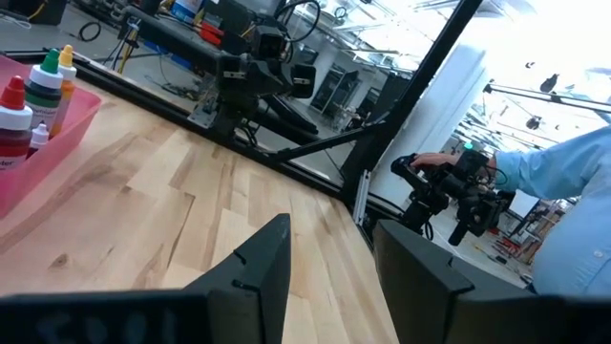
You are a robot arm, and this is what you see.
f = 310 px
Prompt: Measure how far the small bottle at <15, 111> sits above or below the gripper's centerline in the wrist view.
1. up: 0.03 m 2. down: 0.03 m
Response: 1. up: 0.03 m

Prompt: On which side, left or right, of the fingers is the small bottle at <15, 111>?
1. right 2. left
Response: 2. left

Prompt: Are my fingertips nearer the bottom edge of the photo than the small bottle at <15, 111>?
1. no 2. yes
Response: 2. yes

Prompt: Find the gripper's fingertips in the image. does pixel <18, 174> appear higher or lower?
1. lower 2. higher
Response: 2. higher

